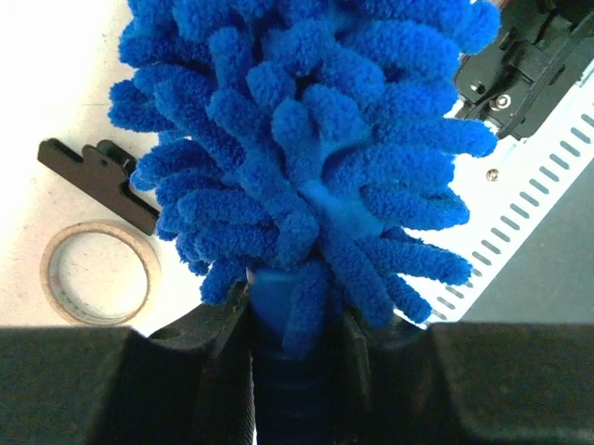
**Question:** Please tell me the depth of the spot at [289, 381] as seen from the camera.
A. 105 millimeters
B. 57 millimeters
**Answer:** A. 105 millimeters

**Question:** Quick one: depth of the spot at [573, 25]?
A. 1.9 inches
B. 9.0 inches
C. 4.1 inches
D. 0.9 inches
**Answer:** B. 9.0 inches

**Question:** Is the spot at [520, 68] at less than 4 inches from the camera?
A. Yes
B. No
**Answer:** B. No

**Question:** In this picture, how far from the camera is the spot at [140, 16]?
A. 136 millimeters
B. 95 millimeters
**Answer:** B. 95 millimeters

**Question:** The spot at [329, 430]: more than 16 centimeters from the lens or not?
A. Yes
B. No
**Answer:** B. No

